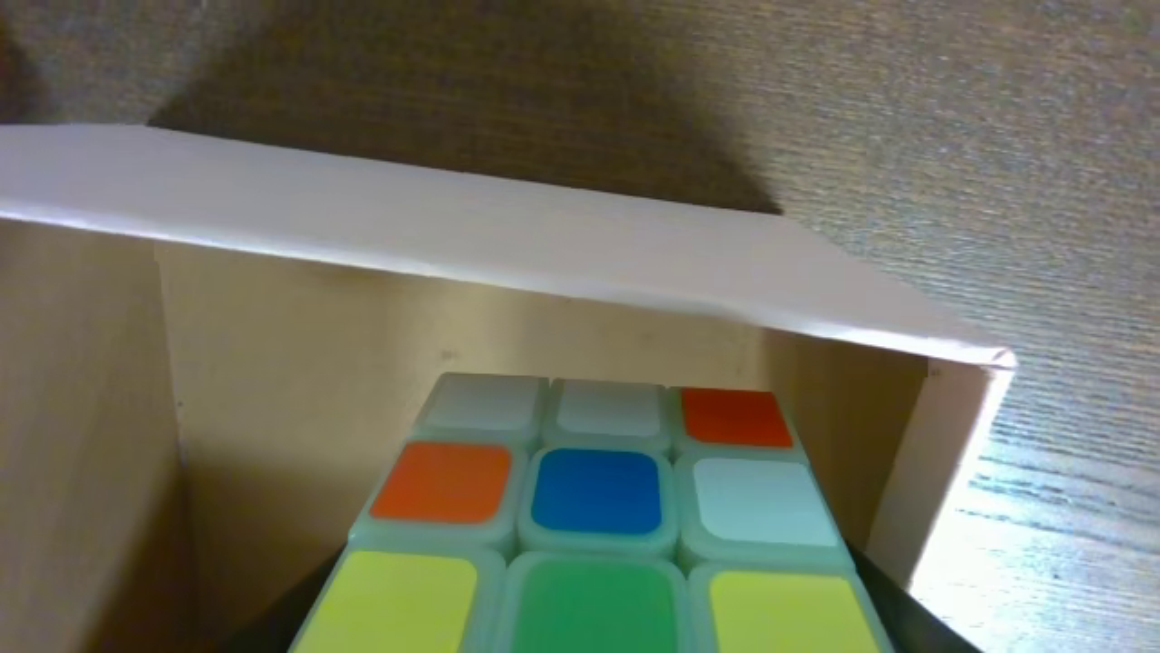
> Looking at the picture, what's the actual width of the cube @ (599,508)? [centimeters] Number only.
1.8
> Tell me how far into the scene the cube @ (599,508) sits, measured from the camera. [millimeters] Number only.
70
